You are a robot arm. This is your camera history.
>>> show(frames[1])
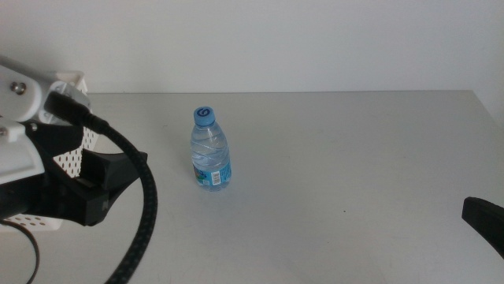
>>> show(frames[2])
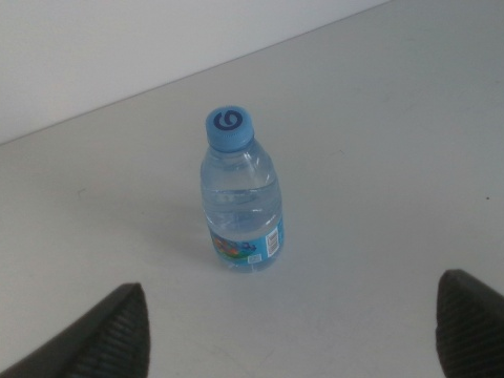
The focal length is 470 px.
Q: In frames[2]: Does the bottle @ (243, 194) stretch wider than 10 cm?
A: No
